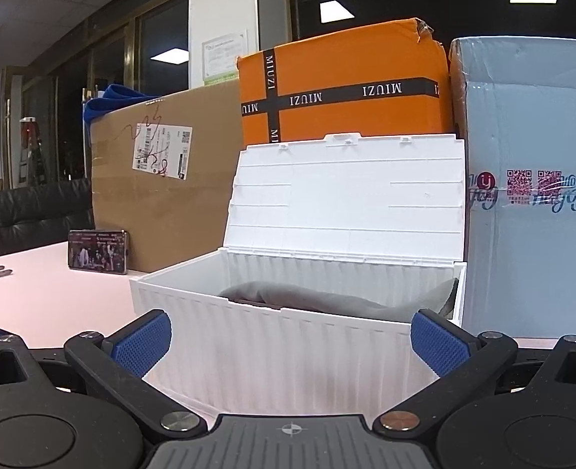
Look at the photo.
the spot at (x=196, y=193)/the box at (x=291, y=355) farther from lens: the spot at (x=196, y=193)
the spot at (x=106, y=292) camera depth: 20.4 inches
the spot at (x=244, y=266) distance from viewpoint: 13.0 inches
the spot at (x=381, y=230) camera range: 11.0 inches
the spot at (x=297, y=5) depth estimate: 82.0 inches
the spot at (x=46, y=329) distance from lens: 14.6 inches
